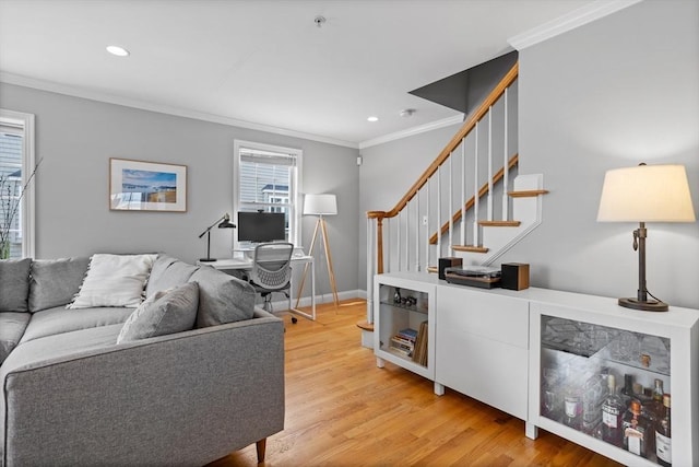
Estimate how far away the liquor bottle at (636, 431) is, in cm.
156.9
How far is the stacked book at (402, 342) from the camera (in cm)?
274.0
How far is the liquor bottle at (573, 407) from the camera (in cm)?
176.3
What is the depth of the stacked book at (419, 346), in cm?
257.2
